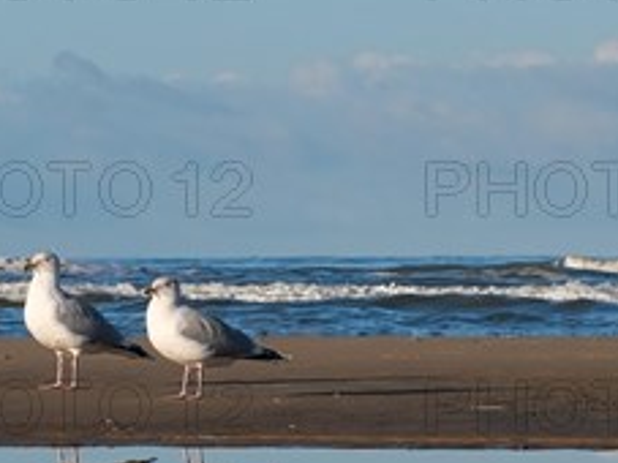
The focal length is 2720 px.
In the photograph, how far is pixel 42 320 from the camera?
20037 millimetres

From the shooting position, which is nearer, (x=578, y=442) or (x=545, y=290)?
(x=578, y=442)

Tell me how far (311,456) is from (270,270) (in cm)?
4434

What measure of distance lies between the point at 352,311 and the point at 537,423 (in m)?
22.9

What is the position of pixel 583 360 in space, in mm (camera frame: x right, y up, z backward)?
(2425, -1143, -24237)

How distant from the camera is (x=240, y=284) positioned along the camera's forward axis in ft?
166

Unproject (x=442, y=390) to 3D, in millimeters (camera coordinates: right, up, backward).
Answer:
(986, -1180, -20254)

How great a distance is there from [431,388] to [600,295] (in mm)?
24622

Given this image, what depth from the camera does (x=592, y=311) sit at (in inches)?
1586

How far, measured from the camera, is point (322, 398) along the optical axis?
63.6 ft

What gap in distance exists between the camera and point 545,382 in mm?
21212

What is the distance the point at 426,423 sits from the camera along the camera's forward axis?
680 inches

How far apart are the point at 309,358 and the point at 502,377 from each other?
11.7 feet

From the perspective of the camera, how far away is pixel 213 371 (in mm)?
22965

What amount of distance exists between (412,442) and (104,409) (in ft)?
10.4

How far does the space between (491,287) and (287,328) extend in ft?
45.8

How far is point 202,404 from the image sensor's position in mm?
18633

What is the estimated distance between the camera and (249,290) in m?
48.2

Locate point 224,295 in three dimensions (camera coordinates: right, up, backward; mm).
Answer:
(-1417, -1076, -45800)
